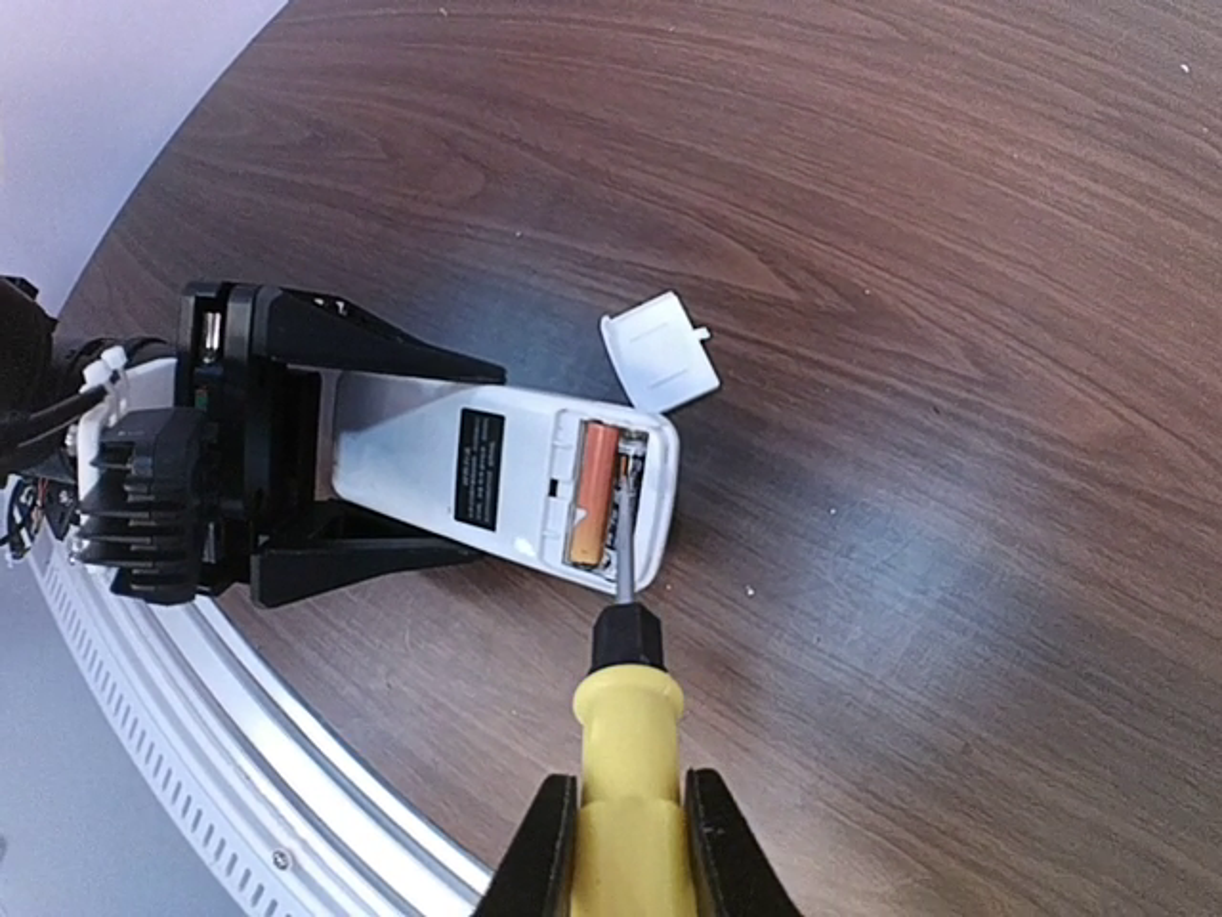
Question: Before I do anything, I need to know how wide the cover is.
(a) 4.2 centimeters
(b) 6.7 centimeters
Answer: a

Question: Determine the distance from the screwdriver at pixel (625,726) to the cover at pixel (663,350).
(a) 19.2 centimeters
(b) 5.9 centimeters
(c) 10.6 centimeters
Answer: a

